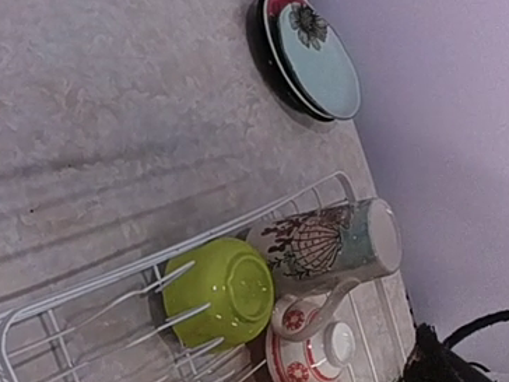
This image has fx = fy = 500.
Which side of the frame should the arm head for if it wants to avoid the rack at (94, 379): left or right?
right
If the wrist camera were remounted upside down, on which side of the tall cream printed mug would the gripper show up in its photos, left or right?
right
